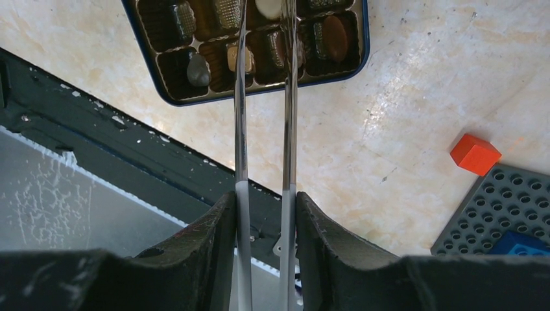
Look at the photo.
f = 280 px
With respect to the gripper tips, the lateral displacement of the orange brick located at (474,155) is 18 centimetres to the right.
